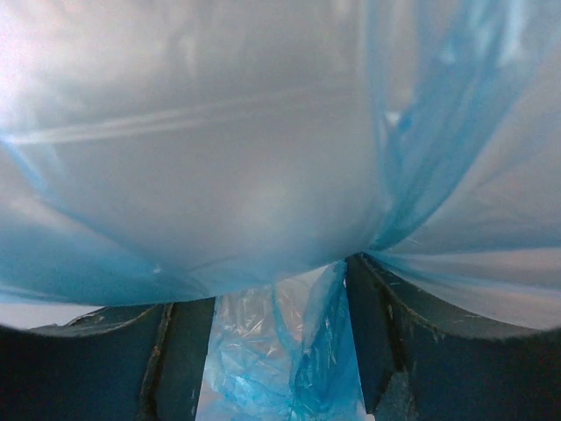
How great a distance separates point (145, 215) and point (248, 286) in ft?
0.164

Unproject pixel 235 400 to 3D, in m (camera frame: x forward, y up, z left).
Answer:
(0.144, -0.080, 0.021)

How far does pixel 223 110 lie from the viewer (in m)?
0.130

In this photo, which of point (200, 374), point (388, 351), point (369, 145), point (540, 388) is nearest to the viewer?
point (540, 388)

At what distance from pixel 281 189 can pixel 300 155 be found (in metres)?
0.015

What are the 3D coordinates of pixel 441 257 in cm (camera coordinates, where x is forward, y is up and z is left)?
(14.9, -2.0, -6.8)

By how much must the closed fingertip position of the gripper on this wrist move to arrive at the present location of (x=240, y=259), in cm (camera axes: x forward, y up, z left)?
(-1.2, 0.1, 1.6)

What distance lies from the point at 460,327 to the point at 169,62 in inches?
4.89

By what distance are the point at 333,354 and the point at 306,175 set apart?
7.2 centimetres

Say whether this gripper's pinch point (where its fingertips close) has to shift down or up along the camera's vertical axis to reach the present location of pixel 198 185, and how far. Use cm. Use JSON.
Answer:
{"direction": "up", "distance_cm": 3.0}

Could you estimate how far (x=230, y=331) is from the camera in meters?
0.145

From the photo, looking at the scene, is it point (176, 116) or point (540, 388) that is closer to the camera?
point (540, 388)

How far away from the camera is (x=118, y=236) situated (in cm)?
13.1

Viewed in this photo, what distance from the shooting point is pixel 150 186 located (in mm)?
130

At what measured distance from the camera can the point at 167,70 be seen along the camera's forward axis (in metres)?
0.126

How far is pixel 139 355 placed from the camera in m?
0.069

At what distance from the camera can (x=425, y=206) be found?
0.477 feet

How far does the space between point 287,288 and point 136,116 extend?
3.53 inches

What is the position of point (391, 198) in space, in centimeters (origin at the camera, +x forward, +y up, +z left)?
(14.2, 0.5, -4.4)

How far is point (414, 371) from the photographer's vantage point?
7.2 centimetres

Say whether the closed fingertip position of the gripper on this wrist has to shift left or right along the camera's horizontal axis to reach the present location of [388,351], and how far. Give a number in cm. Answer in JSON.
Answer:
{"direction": "right", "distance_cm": 2.9}

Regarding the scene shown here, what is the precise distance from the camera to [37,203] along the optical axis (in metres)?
0.130

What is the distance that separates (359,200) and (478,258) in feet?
0.192

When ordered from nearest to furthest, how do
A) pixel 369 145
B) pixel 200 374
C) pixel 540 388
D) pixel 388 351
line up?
pixel 540 388 < pixel 388 351 < pixel 200 374 < pixel 369 145

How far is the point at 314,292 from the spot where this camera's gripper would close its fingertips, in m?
0.021

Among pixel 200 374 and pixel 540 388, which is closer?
pixel 540 388

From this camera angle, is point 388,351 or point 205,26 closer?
point 388,351
